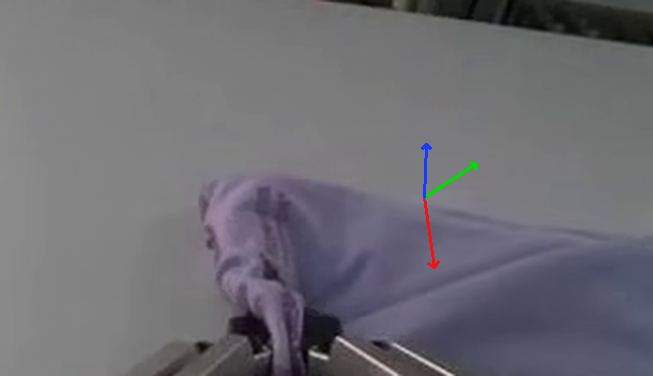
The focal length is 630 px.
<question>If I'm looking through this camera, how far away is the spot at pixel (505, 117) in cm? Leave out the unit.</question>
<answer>43.4</answer>
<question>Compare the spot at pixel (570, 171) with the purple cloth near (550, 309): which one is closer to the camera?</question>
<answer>purple cloth near (550, 309)</answer>
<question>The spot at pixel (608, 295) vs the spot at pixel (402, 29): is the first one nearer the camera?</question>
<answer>Yes</answer>
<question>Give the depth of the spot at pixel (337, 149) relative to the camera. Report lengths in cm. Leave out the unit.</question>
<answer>35.5</answer>
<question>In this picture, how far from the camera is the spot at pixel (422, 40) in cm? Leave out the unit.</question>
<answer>51.4</answer>
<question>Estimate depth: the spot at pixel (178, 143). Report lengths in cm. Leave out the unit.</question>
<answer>32.5</answer>
